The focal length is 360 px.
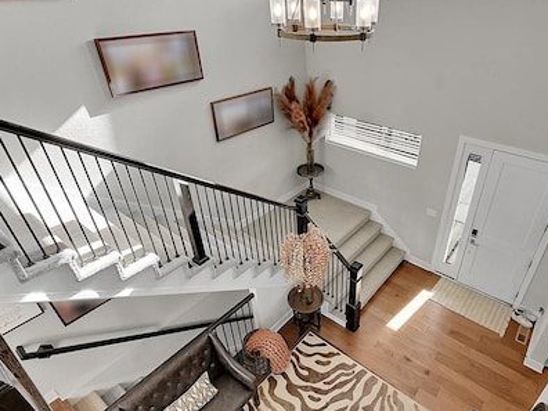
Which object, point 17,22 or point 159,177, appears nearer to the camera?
point 17,22

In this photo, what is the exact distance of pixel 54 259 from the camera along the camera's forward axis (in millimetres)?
2568

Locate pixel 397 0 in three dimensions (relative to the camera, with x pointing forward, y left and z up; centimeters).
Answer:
(406, -148, 241)

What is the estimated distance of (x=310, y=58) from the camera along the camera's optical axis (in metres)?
5.34

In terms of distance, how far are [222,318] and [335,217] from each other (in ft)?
7.76

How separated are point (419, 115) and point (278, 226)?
8.22 feet

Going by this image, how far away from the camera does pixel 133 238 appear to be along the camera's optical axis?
336 cm

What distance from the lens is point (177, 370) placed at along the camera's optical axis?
3.66 m

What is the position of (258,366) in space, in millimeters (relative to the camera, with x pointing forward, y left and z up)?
(4026, 143, -1782)

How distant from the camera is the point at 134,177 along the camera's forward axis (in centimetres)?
418

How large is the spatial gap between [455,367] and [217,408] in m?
2.70

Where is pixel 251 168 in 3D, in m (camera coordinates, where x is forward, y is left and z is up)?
(5.32, 0.28, 0.54)

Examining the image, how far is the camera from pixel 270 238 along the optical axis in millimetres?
5071

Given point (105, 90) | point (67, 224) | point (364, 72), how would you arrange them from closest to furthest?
point (67, 224)
point (105, 90)
point (364, 72)

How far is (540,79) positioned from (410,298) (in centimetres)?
319

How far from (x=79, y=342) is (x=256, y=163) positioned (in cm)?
297

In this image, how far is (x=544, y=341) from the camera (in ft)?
11.6

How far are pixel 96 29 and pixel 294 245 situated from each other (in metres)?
2.61

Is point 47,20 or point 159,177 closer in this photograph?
point 47,20

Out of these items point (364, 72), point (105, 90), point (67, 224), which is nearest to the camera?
point (67, 224)

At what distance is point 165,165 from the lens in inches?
172

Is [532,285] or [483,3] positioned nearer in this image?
[483,3]

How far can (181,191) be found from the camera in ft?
10.1
